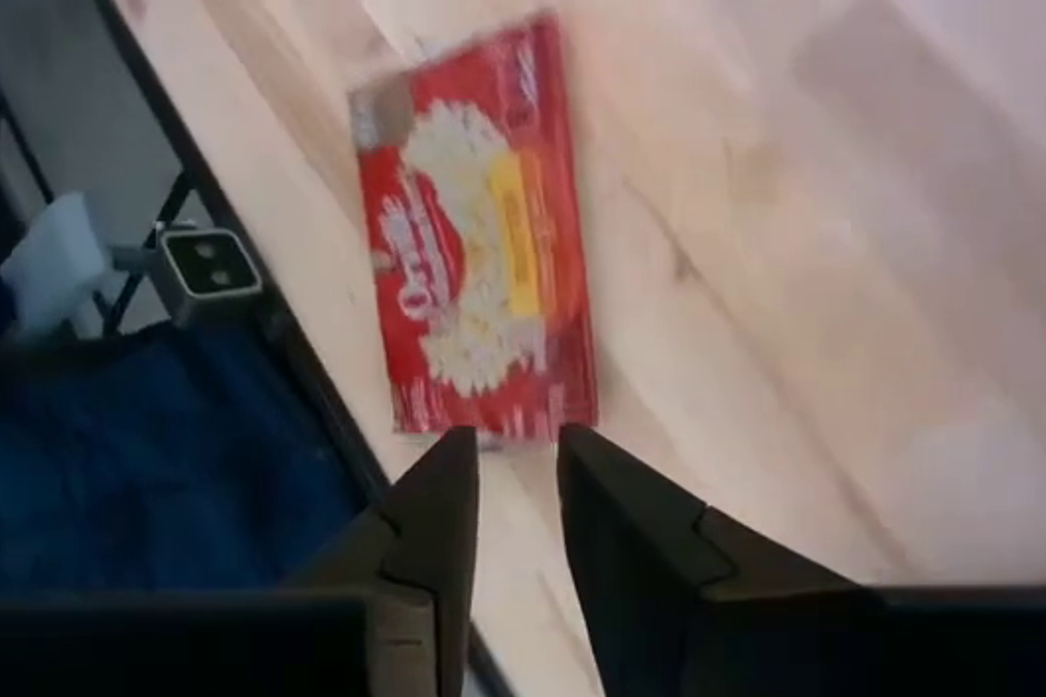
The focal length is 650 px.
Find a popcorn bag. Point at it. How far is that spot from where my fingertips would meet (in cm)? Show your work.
Where the fingertips would meet: pixel (532, 461), depth ≈ 10.9 cm
Popcorn bag: pixel (460, 121), depth ≈ 25.3 cm
Forward = object depth - fingertip depth = 25.3 - 10.9 = 14.4 cm
Right of the fingertips ≈ -1.4 cm
Down from the fingertips ≈ -10.9 cm
Total distance = √(forward² + right² + down²) = √(14.4² + (-1.4)² + (-10.9)²) = 18.1 cm
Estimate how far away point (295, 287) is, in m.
0.352
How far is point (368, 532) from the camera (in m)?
0.071
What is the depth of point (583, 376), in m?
0.239
